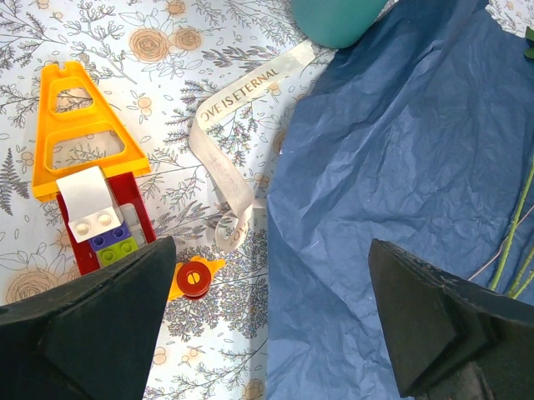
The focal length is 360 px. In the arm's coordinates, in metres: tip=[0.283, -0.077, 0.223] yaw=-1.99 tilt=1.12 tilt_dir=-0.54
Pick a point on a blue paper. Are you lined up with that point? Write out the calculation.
Blue paper: pixel (419, 121)
Where the gripper would land if lowered straight down: (219, 271)
Gap right in the image ≈ 0.217 m
Gap up in the image ≈ 0.171 m
Image right, in the arm's axes = (cos(yaw), sin(yaw)) = (cos(-1.99), sin(-1.99)) = (-0.407, -0.913)
Image up, in the arm's axes = (-sin(yaw), cos(yaw)) = (0.913, -0.407)
Move = gap right × image right + gap up × image up = 0.217 × (-0.407, -0.913) + 0.171 × (0.913, -0.407) = (0.068, -0.268) m
Goal = tip + move = (0.283, -0.077) + (0.068, -0.268) = (0.351, -0.345) m
Distance to move = √(0.068² + (-0.268)²) = 0.276 m
Lined up (within 0.02 m)? 0.276 ≥ 0.02, so no
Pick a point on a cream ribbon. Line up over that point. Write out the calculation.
Cream ribbon: pixel (291, 62)
Where the gripper would land if lowered straight down: (219, 271)
Gap right in the image ≈ 0.071 m
Gap up in the image ≈ 0.238 m
Image right, in the arm's axes = (cos(yaw), sin(yaw)) = (cos(-1.99), sin(-1.99)) = (-0.407, -0.913)
Image up, in the arm's axes = (-sin(yaw), cos(yaw)) = (0.913, -0.407)
Move = gap right × image right + gap up × image up = 0.071 × (-0.407, -0.913) + 0.238 × (0.913, -0.407) = (0.188, -0.162) m
Goal = tip + move = (0.283, -0.077) + (0.188, -0.162) = (0.471, -0.239) m
Distance to move = √(0.188² + (-0.162)²) = 0.248 m
Already lined up (within 0.02 m)? 0.248 ≥ 0.02, so no
